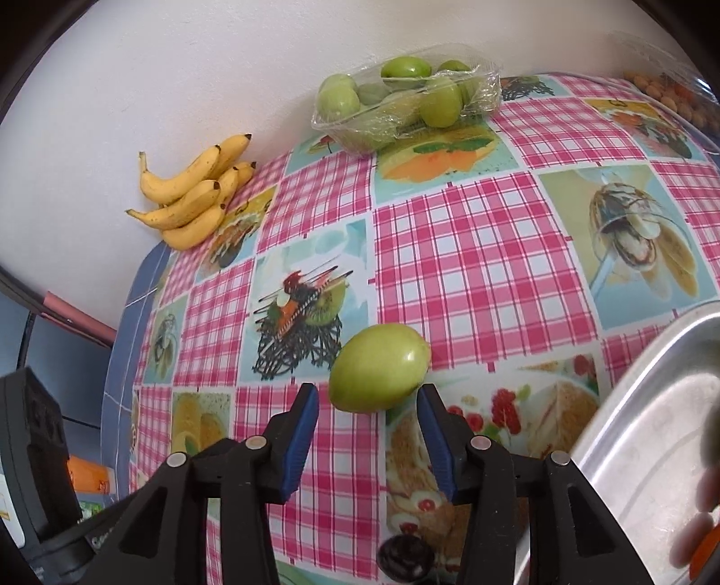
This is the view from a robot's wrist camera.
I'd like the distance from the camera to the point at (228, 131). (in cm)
The point at (228, 131) sits about 30.3 cm away.
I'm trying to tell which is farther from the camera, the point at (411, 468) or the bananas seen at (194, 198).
The more distant is the bananas seen at (194, 198).
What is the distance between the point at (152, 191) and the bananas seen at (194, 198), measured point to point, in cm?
Roughly 10.7 cm in a straight line.
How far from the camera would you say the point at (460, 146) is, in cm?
19.1 cm, roughly.
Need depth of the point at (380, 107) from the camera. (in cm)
About 18.4 cm.
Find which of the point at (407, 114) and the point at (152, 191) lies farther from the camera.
The more distant is the point at (152, 191).
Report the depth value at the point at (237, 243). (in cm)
The camera is 28.4 cm from the point at (237, 243).
